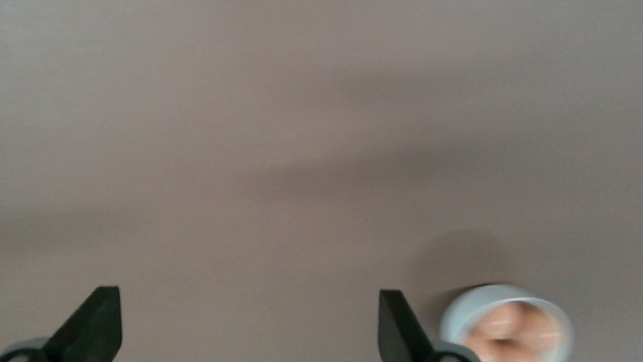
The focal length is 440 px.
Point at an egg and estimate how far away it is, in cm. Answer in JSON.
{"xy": [500, 323], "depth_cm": 43.2}
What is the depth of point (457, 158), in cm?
43.5
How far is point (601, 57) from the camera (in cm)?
42.3
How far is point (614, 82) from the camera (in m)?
0.43
